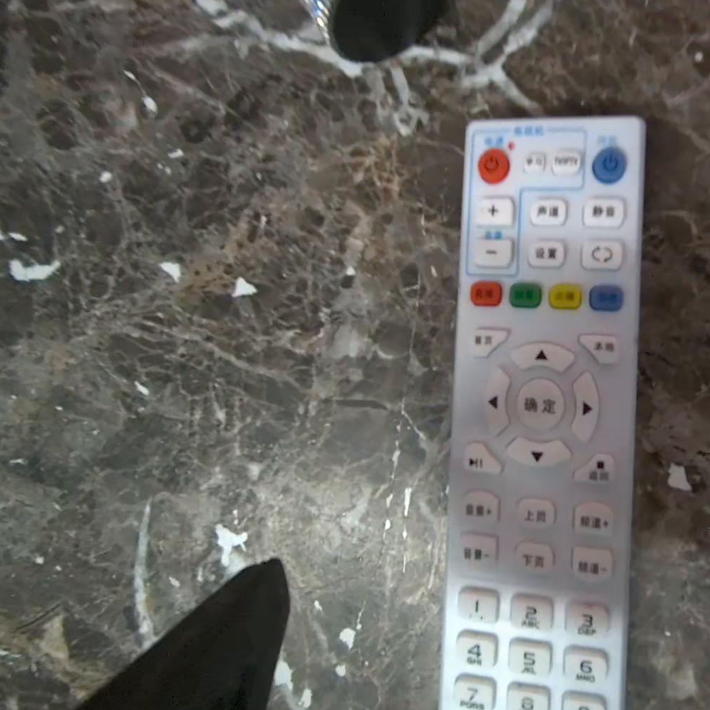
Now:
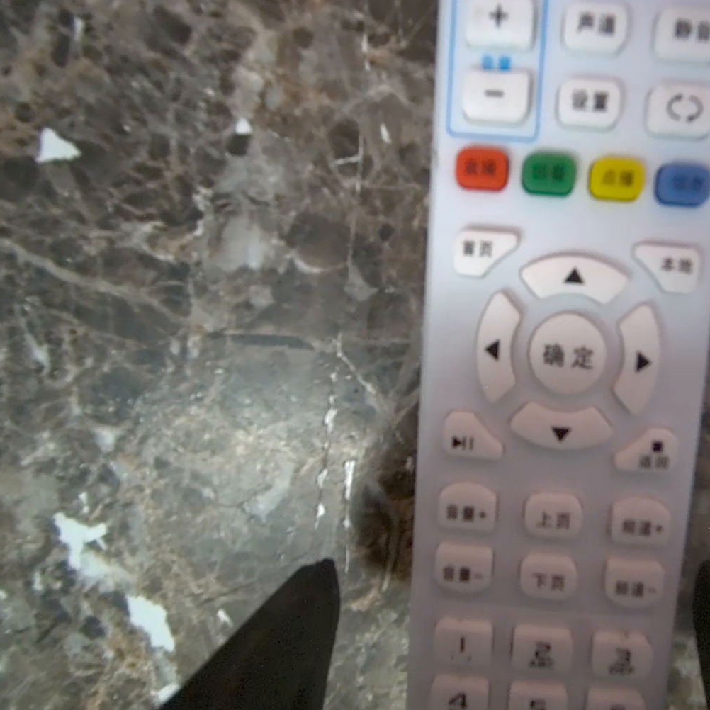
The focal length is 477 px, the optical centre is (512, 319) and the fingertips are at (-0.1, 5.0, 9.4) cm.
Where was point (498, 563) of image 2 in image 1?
[500, 546]
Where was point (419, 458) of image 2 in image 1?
[449, 474]
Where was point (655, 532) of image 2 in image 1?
[603, 526]
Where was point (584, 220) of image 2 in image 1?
[547, 321]
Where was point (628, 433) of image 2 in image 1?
[581, 456]
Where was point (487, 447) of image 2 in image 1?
[491, 465]
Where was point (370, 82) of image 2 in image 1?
[425, 241]
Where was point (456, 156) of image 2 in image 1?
[471, 287]
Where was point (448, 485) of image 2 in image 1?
[467, 491]
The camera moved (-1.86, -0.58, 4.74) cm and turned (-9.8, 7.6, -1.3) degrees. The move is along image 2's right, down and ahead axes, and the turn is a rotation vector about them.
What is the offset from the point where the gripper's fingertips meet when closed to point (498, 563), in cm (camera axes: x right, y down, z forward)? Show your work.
Match in image 1: (500, 546)
Lens distortion: small
Corrected for the turn = (500, 546) rotated by (9.8, -7.6, 1.3) degrees = (435, 454)
Disparity in y = 454 − 563 = -109 px
Pixels from centre = 454 − 319 = 135 px
Depth = (focal length × move down − pixels from centre × move ahead) ÷ disparity = (477 × (-0.58) − 135 × 4.74) ÷ (-109) = (-276.66 − 639.9) ÷ (-109) = -916.56 ÷ (-109) = 8.4 cm
Right of the camera ≈ -0.2 cm
Down from the camera ≈ 4.0 cm
Offset = (right, down, depth) − fingertips = (-0.2, 4.0, 8.4) − (-0.1, 5.0, 9.4) = (-0.1, -1.0, -1.0) cm
Between the fingers? maybe
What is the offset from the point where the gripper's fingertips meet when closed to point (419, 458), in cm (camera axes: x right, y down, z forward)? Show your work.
Match in image 1: (449, 474)
Lens distortion: small
Corrected for the turn = (449, 474) rotated by (9.8, -7.6, 1.3) degrees = (384, 388)
Disparity in y = 388 − 458 = -70 px
Pixels from centre = 388 − 319 = 69 px
Depth = (focal length × move down − pixels from centre × move ahead) ÷ disparity = (477 × (-0.58) − 69 × 4.74) ÷ (-70) = (-276.66 − 327.06) ÷ (-70) = -603.72 ÷ (-70) = 8.6 cm
Right of the camera ≈ -1.7 cm
Down from the camera ≈ 2.3 cm
Offset = (right, down, depth) − fingertips = (-1.7, 2.3, 8.6) − (-0.1, 5.0, 9.4) = (-1.6, -2.7, -0.8) cm
Between the fingers? no
